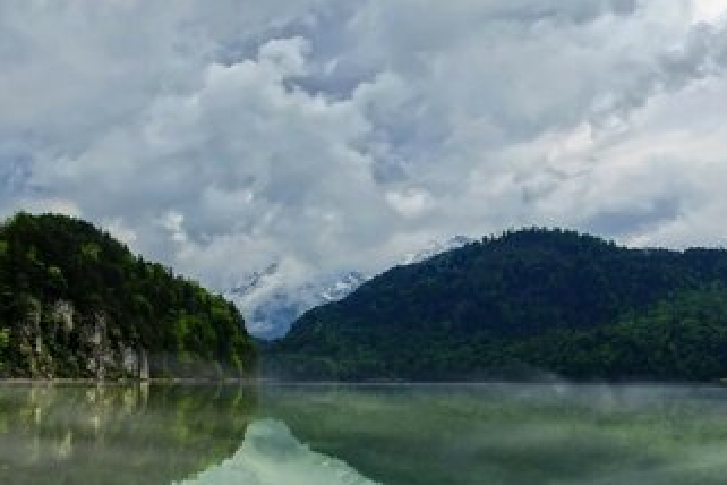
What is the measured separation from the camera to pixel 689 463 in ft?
124

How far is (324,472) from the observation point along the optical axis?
32636 millimetres

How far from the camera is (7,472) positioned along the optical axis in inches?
1072

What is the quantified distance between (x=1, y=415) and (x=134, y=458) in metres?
24.6

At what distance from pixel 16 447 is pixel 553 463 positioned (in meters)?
20.6

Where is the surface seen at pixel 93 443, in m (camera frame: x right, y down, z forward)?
(-11.31, 8.41, 38.91)

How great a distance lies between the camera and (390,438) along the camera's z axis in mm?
50249

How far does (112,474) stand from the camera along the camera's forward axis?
28262mm

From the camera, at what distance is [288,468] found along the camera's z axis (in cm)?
3381

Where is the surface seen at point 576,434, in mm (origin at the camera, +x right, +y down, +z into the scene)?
(12370, 11187, 55529)

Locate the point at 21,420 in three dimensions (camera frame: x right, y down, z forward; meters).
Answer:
(-18.87, 9.80, 51.04)

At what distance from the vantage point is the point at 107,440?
40.5 metres

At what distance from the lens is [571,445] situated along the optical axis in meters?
46.7

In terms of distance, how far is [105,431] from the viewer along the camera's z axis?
4589 cm
